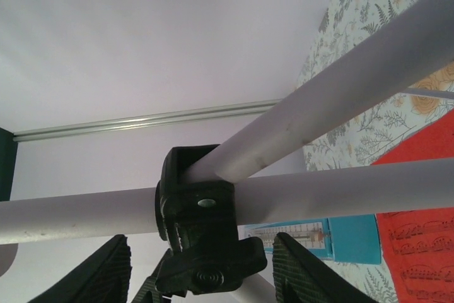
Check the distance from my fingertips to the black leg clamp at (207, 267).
0.8 centimetres
